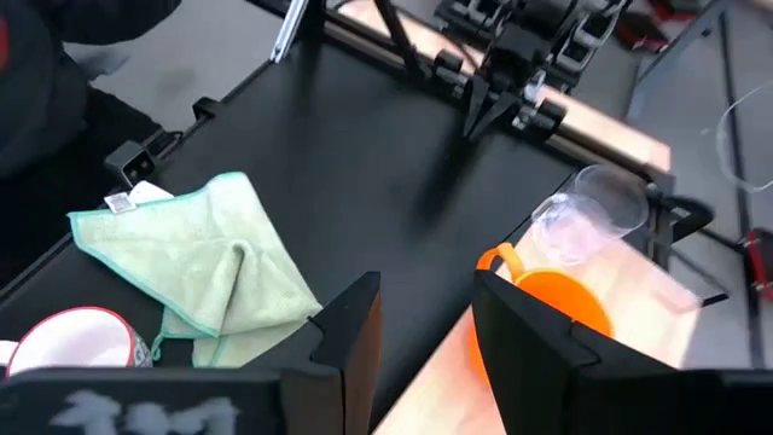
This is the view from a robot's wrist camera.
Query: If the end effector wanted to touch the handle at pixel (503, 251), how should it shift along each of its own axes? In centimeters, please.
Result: Go 8.0 cm right, 7.6 cm down and 18.4 cm forward.
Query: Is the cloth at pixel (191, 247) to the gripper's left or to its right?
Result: left
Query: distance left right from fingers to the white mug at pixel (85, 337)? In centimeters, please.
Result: Estimate: 26.0 cm left.
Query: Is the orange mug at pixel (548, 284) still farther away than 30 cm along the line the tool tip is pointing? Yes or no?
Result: No.
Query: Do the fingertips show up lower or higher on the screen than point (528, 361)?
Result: In the image, the fingertips appear higher than point (528, 361).
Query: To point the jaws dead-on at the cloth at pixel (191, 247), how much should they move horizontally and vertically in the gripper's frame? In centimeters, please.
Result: The sideways and vertical offset from the gripper's axis to the cloth at pixel (191, 247) is 23.6 cm left and 13.0 cm down.
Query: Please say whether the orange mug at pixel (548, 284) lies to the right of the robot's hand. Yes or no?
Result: Yes.
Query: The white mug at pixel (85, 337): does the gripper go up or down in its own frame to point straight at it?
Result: It's down in the gripper's frame.
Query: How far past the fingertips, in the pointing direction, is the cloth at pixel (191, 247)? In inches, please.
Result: 12.3 in from the fingertips.
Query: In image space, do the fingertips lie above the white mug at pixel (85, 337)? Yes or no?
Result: Yes.
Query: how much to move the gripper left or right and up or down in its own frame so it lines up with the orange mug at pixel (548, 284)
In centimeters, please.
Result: You'd move 11.3 cm right and 9.6 cm down.
